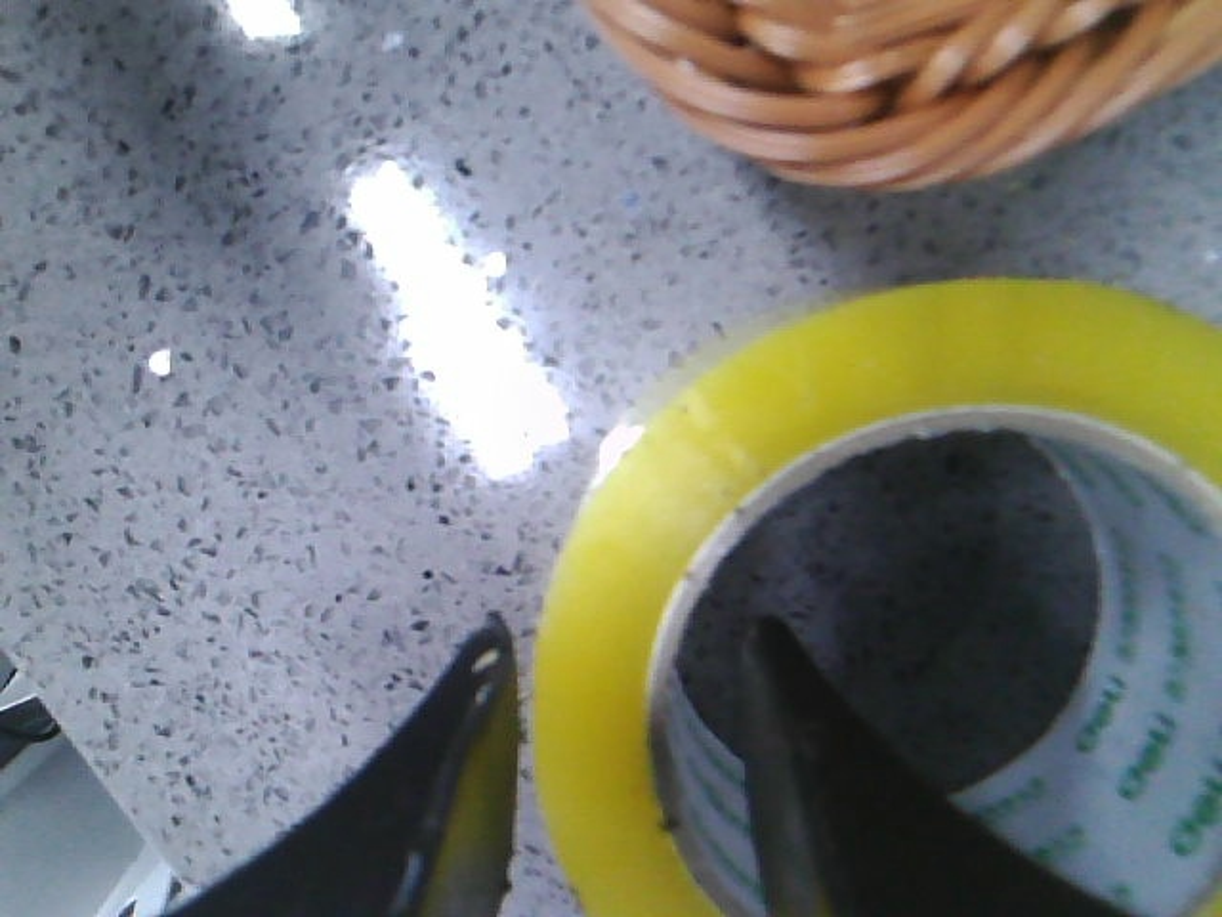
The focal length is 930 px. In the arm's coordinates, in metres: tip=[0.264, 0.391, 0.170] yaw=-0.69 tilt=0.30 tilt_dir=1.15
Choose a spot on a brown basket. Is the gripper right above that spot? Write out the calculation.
Brown basket: at (867, 94)
Where the gripper would land: (623, 692)
Gap right in the image ≈ 0.026 m
Gap up in the image ≈ 0.064 m
Image right, in the arm's axes = (cos(yaw), sin(yaw)) = (cos(-0.69), sin(-0.69)) = (0.771, -0.637)
Image up, in the arm's axes = (-sin(yaw), cos(yaw)) = (0.637, 0.771)
Move = gap right × image right + gap up × image up = 0.026 × (0.771, -0.637) + 0.064 × (0.637, 0.771) = (0.061, 0.033) m
Goal = tip + move = (0.264, 0.391) + (0.061, 0.033) = (0.325, 0.424) m
Distance to move = √(0.061² + 0.033²) = 0.069 m
Lined up (within 0.02 m)? 0.069 ≥ 0.02, so no
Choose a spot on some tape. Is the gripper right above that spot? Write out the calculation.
Tape: at (1110, 377)
Where the gripper would land: (623, 692)
Gap right in the image ≈ 0.054 m
Gap up in the image ≈ 0.038 m
Image right, in the arm's axes = (cos(yaw), sin(yaw)) = (cos(-0.69), sin(-0.69)) = (0.771, -0.637)
Image up, in the arm's axes = (-sin(yaw), cos(yaw)) = (0.637, 0.771)
Move = gap right × image right + gap up × image up = 0.054 × (0.771, -0.637) + 0.038 × (0.637, 0.771) = (0.066, -0.005) m
Goal = tip + move = (0.264, 0.391) + (0.066, -0.005) = (0.330, 0.386) m
Distance to move = √(0.066² + (-0.005)²) = 0.066 m
Lined up (within 0.02 m)? 0.066 ≥ 0.02, so no
